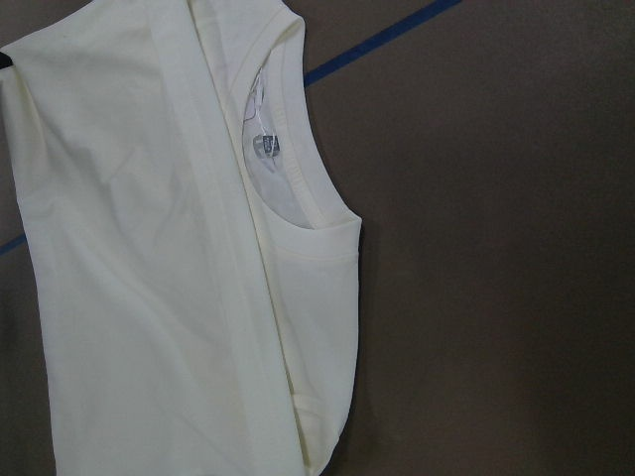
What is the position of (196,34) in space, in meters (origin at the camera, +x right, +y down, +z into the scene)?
(-0.109, -0.181, 0.409)

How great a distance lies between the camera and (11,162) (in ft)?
1.766

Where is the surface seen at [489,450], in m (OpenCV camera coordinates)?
(0.094, 0.118, 0.252)

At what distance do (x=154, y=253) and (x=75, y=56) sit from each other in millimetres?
256

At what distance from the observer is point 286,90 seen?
0.352 meters

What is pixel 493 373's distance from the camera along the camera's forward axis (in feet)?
0.839

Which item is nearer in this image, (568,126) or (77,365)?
(568,126)

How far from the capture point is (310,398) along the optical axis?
308 mm

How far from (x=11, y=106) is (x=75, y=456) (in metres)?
0.390

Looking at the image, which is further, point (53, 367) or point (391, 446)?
point (53, 367)

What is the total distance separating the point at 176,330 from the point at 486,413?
243mm

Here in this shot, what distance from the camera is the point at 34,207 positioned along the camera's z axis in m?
0.503

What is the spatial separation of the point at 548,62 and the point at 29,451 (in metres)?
0.557

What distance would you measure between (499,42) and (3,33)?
24.86 inches

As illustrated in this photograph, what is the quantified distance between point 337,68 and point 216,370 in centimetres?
24.2

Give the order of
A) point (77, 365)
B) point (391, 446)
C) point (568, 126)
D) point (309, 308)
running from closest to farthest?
point (568, 126), point (391, 446), point (309, 308), point (77, 365)

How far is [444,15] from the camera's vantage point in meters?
0.297

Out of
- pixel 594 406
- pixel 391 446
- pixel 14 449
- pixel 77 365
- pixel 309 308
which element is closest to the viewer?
pixel 594 406

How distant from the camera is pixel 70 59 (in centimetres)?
49.3

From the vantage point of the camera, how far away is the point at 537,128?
261 mm

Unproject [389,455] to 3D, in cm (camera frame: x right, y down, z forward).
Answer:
(4.3, 13.3, 27.9)

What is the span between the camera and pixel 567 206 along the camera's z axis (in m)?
0.249

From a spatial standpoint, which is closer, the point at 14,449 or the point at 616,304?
the point at 616,304
